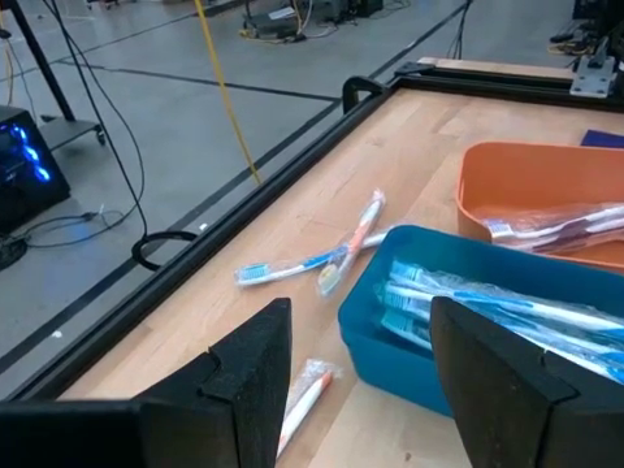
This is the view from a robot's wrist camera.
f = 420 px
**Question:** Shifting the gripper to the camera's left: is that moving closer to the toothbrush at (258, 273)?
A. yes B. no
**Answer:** A. yes

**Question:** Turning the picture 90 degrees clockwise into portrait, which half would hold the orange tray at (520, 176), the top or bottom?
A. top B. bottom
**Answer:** B. bottom

